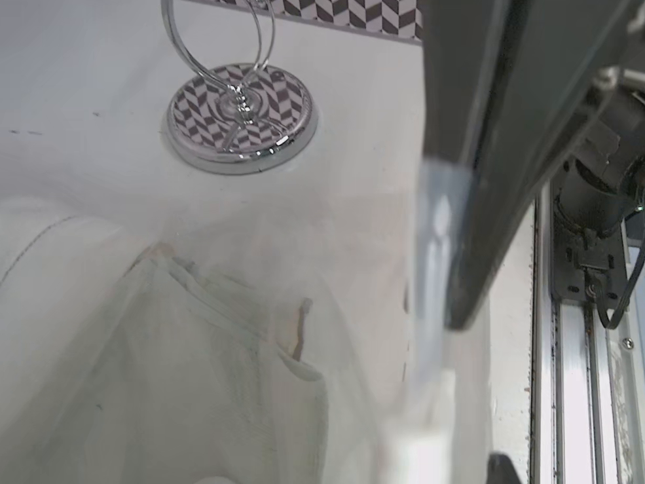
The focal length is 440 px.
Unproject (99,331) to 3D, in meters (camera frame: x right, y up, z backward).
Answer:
(-0.145, -0.055, -0.352)

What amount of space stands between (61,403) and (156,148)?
241 millimetres

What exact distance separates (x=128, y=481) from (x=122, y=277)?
0.131 metres

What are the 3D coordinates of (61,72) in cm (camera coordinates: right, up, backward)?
(-27.9, 17.9, -55.9)

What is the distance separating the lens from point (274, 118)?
47.5 centimetres

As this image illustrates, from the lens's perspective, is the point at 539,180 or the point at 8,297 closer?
the point at 539,180

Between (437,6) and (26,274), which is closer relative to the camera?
(437,6)

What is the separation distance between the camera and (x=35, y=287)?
0.376 metres

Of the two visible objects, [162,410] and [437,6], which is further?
[162,410]

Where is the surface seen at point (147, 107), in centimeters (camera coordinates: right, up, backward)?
(-18.0, 13.8, -52.3)

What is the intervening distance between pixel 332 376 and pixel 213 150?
0.241 metres

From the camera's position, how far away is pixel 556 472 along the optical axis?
11.65 inches

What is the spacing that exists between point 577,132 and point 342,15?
23.64 inches

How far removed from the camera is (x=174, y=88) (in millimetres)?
535

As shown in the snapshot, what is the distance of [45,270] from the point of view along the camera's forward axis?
38.3 cm

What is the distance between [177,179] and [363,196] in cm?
17.9

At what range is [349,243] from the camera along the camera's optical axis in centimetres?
40.5

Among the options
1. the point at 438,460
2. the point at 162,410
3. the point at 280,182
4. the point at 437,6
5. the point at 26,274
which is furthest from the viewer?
the point at 280,182

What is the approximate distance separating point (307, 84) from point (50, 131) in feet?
0.850

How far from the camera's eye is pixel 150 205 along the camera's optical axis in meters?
0.451

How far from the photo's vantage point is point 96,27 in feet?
1.974

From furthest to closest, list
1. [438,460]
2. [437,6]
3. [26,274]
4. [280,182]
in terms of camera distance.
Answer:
[280,182] > [26,274] > [438,460] > [437,6]

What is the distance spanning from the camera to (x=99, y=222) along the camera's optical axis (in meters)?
0.409
